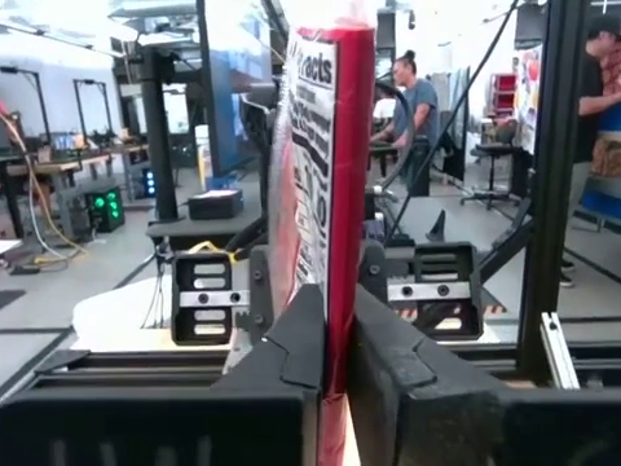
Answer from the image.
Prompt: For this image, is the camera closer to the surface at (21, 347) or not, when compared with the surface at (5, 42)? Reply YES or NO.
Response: YES.

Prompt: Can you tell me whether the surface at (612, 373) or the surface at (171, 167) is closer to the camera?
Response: The surface at (612, 373).

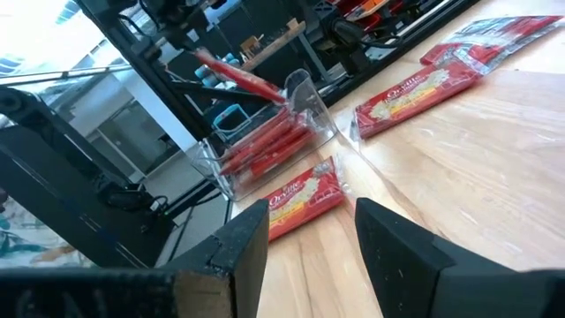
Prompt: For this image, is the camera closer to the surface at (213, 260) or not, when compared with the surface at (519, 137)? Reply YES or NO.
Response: YES.

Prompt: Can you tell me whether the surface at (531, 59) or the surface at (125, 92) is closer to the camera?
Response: The surface at (531, 59).

